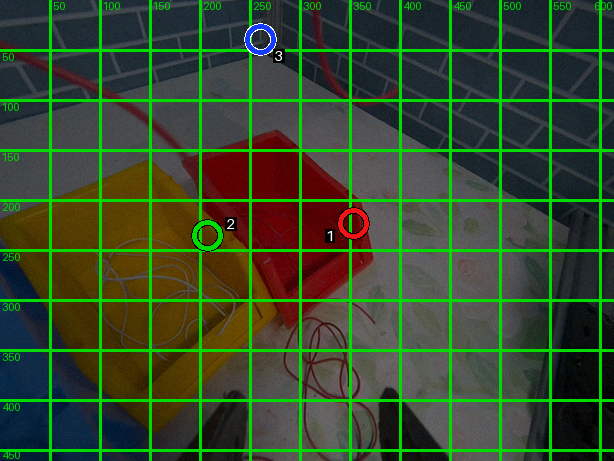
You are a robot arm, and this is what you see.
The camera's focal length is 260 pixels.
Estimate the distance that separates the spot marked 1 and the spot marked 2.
Looks like 5.5 inches.
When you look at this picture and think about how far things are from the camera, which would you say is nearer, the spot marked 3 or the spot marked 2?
It looks like the spot marked 2 is nearer.
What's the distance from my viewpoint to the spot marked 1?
Around 10.4 inches.
